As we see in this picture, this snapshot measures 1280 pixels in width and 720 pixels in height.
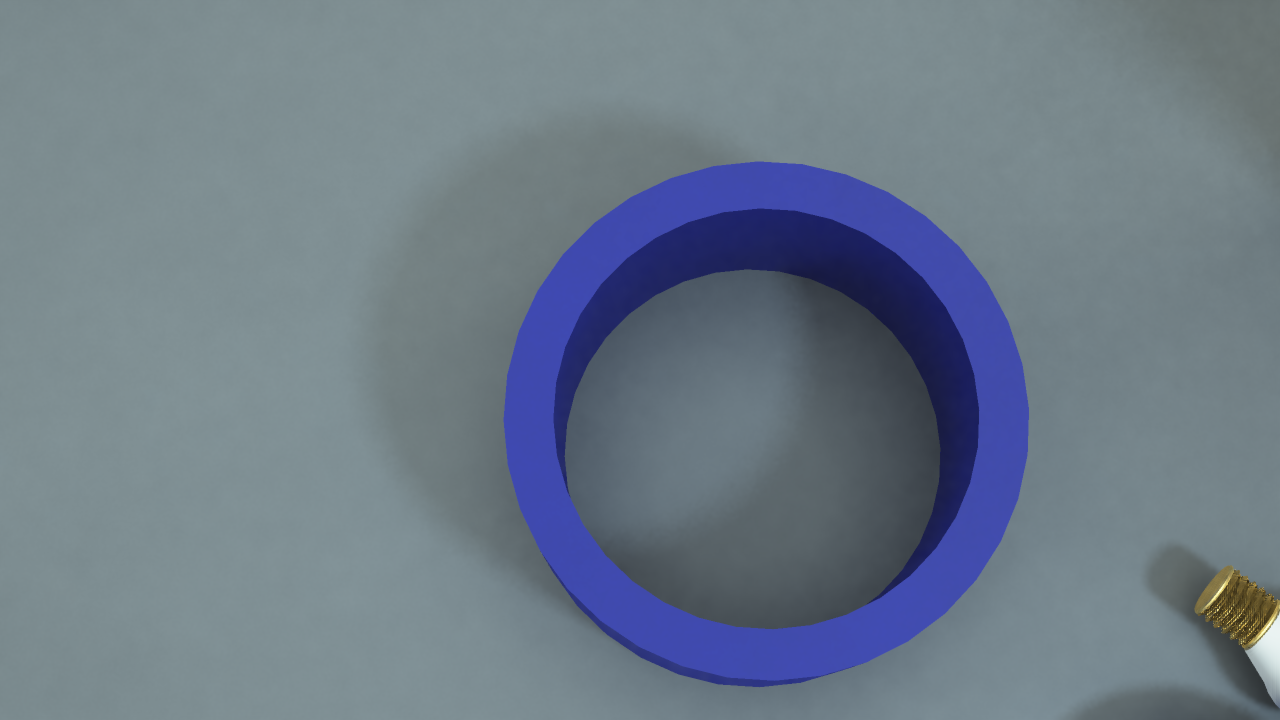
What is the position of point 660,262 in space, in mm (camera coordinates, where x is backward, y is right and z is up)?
(-379, 4, 19)

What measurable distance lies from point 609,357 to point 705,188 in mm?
56

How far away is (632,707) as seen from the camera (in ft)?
1.281

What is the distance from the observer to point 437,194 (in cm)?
41.0

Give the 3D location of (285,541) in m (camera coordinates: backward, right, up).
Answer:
(-0.397, -0.071, -0.036)

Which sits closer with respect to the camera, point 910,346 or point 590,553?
point 590,553

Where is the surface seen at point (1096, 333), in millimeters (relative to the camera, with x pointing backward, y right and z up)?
(-404, 93, 5)

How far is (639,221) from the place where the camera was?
35.9 cm

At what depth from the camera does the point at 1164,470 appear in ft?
1.308

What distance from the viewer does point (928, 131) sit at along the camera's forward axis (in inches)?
16.22

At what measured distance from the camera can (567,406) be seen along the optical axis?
15.41 inches

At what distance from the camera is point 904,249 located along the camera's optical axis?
0.358 metres

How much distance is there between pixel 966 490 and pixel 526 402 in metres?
0.080

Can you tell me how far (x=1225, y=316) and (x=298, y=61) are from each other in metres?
0.199

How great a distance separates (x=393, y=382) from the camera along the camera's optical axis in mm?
403

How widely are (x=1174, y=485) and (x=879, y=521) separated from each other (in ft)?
0.197

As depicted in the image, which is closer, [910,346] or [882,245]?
[882,245]

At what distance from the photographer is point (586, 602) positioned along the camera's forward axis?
1.137ft

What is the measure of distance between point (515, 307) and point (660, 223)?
0.057 meters

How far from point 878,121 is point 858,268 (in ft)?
0.148

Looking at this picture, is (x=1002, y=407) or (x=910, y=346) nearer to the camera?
(x=1002, y=407)
